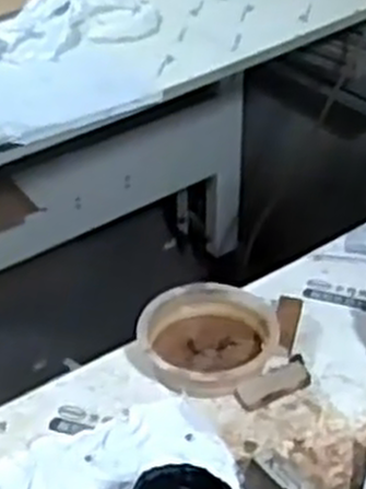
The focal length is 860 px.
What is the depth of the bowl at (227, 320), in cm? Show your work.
Edge pixels: (135, 337), (279, 337)
True size ≈ 13.6 cm
Apparent size = 279 - 135 = 144 px
Distance = focal length * true size / apparent size = 860 * 13.6 / 144 = 81.2 cm
